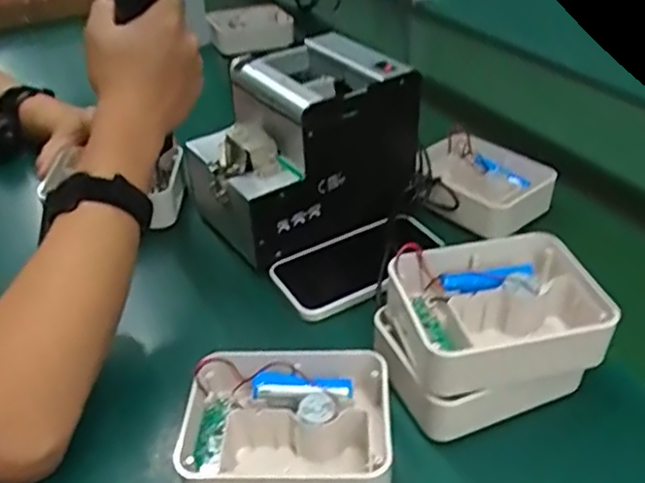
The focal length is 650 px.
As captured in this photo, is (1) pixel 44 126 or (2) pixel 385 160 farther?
(1) pixel 44 126

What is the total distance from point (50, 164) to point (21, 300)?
0.930 ft

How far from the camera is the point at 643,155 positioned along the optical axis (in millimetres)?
1264

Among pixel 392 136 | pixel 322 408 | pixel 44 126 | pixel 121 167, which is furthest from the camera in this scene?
pixel 44 126

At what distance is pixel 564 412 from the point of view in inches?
17.77

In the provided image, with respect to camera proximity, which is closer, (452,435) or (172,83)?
(452,435)

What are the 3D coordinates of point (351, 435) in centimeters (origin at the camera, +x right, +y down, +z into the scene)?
(1.8, 12.5, 41.7)

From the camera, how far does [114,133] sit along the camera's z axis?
48.6cm

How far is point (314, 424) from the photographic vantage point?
40.9cm

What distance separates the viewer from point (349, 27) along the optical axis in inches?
46.25

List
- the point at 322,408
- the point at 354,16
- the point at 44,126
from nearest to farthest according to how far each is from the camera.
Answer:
the point at 322,408, the point at 44,126, the point at 354,16

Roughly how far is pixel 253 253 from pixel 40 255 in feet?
0.604

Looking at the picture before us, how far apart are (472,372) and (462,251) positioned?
0.097 m

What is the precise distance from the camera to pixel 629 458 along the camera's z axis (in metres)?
0.435

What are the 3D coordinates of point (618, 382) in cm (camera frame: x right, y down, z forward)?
(21.0, 10.0, 46.1)

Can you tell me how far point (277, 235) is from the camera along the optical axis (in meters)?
0.559

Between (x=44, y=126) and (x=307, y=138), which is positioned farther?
(x=44, y=126)

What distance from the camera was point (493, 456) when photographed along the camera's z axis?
430 mm

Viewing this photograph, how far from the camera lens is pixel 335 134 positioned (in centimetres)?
53.8

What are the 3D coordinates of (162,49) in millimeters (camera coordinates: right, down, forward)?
(-125, -150, 507)

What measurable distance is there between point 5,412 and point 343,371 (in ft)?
0.707

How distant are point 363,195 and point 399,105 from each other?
0.085 meters

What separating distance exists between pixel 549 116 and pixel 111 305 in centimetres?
104.7
